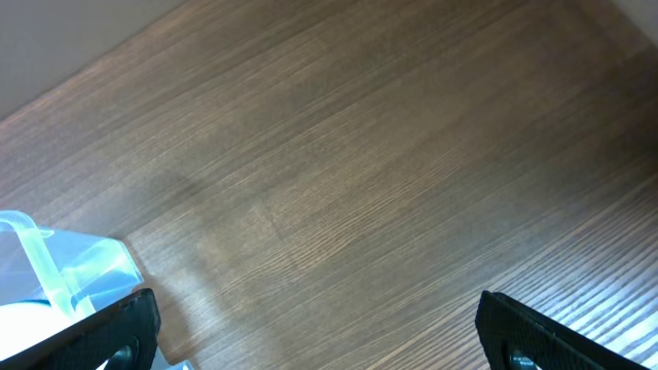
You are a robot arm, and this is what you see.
**Question:** Camera distance of the spot at (109, 222)? Give it in cm.
**Answer:** 40.5 cm

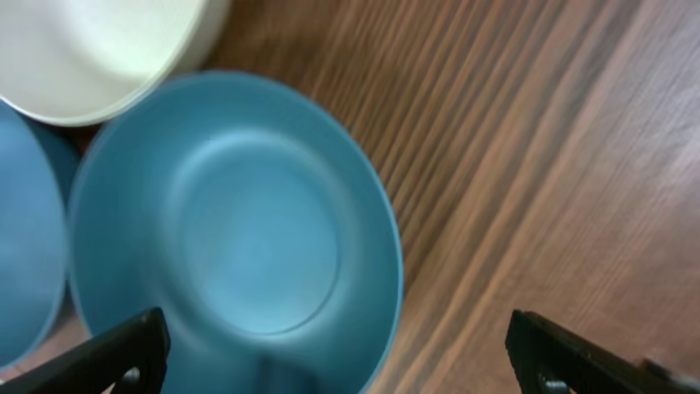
**Question:** Camera distance of the spot at (189, 126)? Give it in cm.
**Answer:** 21.6 cm

